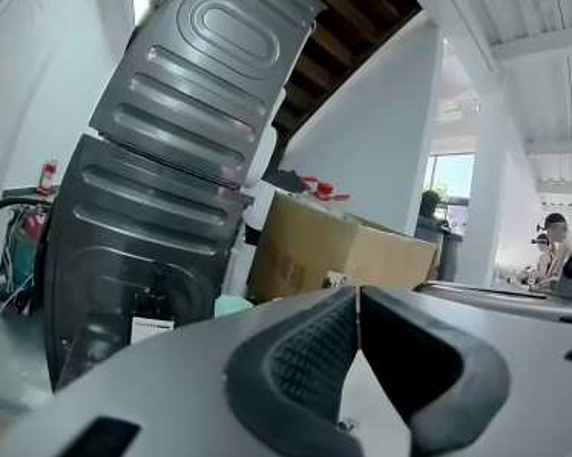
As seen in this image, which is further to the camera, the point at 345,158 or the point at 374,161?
the point at 345,158

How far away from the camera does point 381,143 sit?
49.30 inches

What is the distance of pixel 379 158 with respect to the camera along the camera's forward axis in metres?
1.246

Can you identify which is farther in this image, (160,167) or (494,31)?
(494,31)

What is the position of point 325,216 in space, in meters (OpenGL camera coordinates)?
(0.120, 0.033, -0.706)

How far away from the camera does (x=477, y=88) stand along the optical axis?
128.1 centimetres

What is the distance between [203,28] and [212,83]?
17.9cm

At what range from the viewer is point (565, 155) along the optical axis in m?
1.443

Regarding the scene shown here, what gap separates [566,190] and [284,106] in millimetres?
4859

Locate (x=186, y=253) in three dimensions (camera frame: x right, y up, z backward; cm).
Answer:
(-28.4, -7.7, -68.4)

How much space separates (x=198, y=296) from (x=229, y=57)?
0.720m

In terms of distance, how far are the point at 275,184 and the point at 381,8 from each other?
1.440 metres

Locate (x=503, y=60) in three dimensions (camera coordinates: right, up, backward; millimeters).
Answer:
(1604, 1246, -927)

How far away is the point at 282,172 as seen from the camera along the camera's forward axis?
144.5cm

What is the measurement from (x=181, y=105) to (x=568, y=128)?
11.774 feet

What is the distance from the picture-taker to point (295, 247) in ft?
2.661

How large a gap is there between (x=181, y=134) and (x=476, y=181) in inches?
74.43

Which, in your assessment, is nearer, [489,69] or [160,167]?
[160,167]

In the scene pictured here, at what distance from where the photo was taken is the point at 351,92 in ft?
5.253

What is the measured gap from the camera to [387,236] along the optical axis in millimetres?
667

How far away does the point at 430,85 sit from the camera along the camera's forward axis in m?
0.984
